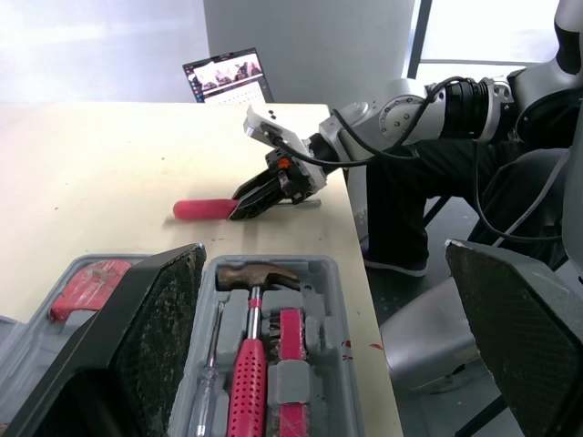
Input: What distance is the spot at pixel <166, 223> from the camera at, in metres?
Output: 0.396 metres.
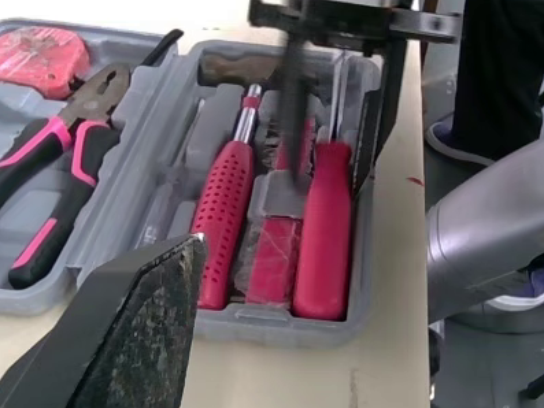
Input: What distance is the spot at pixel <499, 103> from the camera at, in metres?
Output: 1.061 metres.
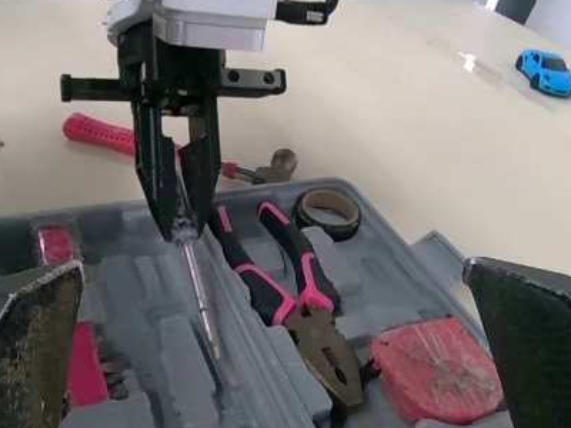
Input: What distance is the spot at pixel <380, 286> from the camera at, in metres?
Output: 0.319 metres.
